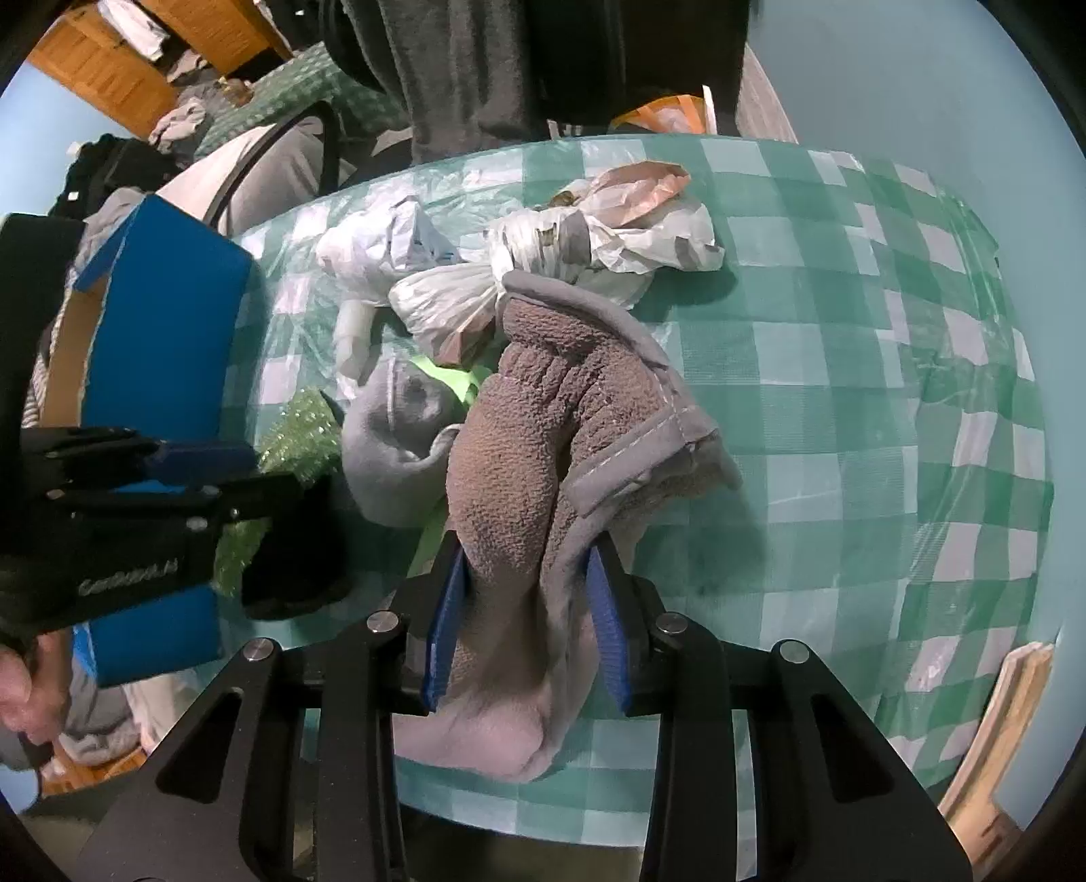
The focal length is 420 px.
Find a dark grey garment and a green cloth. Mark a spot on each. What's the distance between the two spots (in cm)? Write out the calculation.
Dark grey garment: at (401, 424), depth: about 14.4 cm
Green cloth: at (854, 347), depth: about 14.7 cm
Offset in the image plane: about 20.0 cm
Depth offset = 14.7 - 14.4 = 0.3 cm
Distance = sqrt(offset in the image plane^2 + depth offset^2) = sqrt(20.0^2 + 0.3^2) = 20.0 cm
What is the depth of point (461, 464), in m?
0.119
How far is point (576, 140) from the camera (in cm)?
19.7
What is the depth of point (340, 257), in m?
0.175
